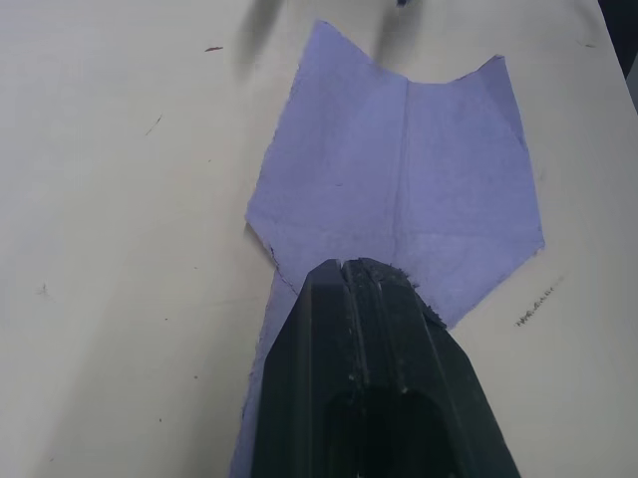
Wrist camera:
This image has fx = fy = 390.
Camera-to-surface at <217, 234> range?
4.7 in.
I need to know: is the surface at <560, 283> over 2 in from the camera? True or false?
True.
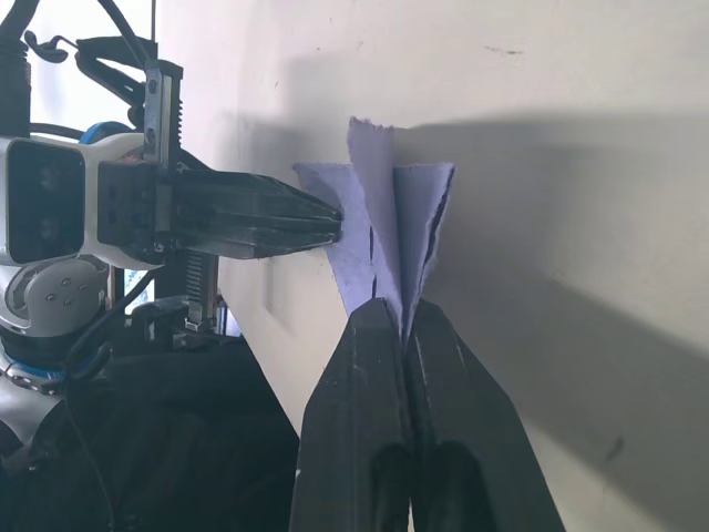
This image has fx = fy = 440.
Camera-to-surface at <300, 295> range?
7.9 in.
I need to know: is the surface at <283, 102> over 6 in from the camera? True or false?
True.
